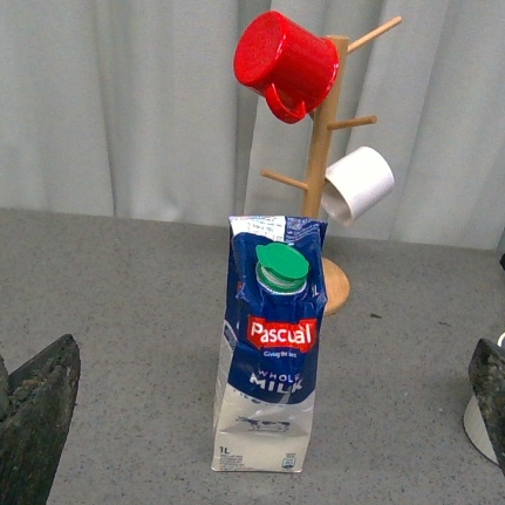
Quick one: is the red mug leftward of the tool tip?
no
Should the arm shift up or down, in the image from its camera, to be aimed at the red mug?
It's up.
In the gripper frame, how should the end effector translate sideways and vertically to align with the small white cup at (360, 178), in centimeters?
In the gripper's frame, pointing the fingers straight at the small white cup at (360, 178) calls for a shift of 13.5 centimetres to the right and 10.4 centimetres down.
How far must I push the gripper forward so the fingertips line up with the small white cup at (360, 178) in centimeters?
41.0 centimetres or so.
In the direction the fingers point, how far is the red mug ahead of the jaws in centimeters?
34.8 centimetres.
